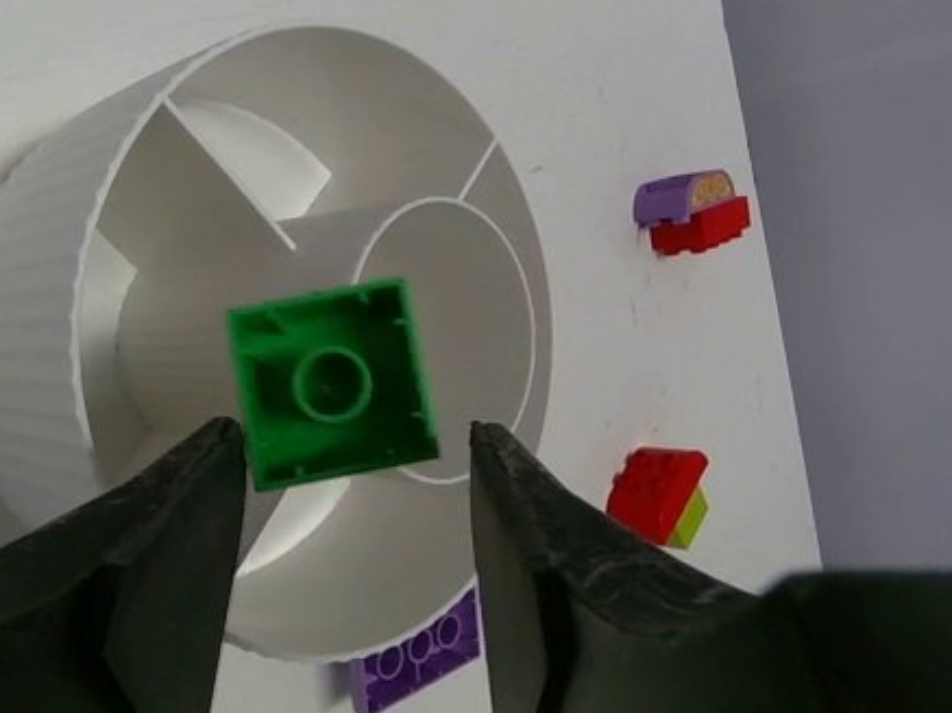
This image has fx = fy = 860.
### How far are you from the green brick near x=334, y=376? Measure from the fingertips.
Something like 15 mm.

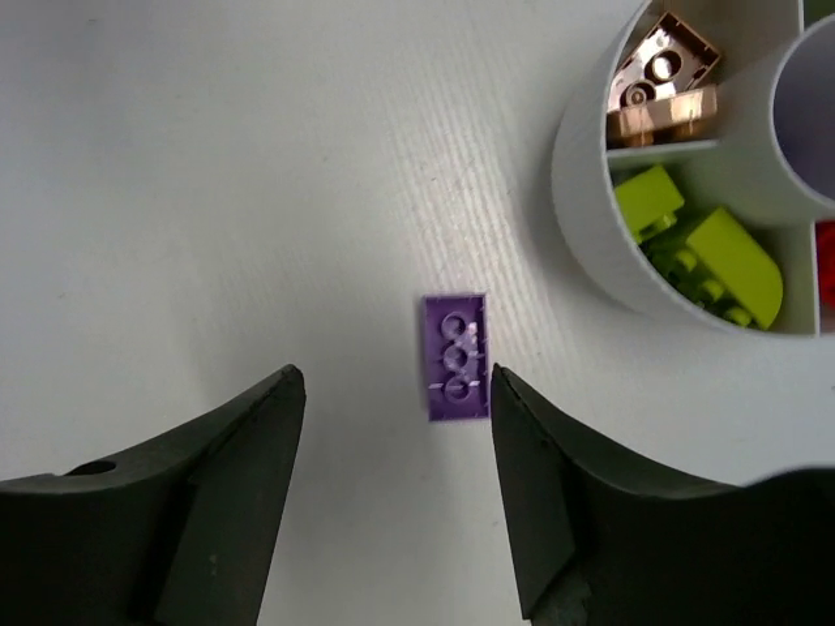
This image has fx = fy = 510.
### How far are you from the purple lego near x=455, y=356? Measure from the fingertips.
Something like 111 mm.

